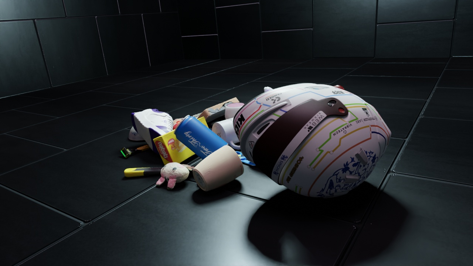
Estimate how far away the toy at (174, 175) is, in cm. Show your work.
Opposite edges: (178, 163), (169, 189)
True size parallel to the image plane ≈ 7.3 cm
Size in the image = √((178 − 169)² + (189 − 163)²) = 28 px
Focal length ≈ 340 px
Distance from the camera = focal length × true size / size in the image = 340 × 7.3 / 28 = 88.6 cm
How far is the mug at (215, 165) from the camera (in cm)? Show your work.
Opposite edges: (196, 182), (238, 156)
True size parallel to the image plane ≈ 12.3 cm
Size in the image = √((238 − 196)² + (182 − 156)²) = 49 px
Distance from the camera = focal length × true size / size in the image = 340 × 12.3 / 49 = 85.3 cm
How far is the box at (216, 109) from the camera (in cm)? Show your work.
Opposite edges: (197, 118), (237, 98)
True size parallel to the image plane ≈ 18.5 cm
Size in the image = √((237 − 197)² + (118 − 98)²) = 45 px
Distance from the camera = focal length × true size / size in the image = 340 × 18.5 / 45 = 139.8 cm
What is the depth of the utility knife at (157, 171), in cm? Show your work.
Opposite edges: (124, 173), (193, 167)
True size parallel to the image plane ≈ 19.2 cm
Size in the image = √((193 − 124)² + (173 − 167)²) = 69 px
Distance from the camera = focal length × true size / size in the image = 340 × 19.2 / 69 = 94.6 cm
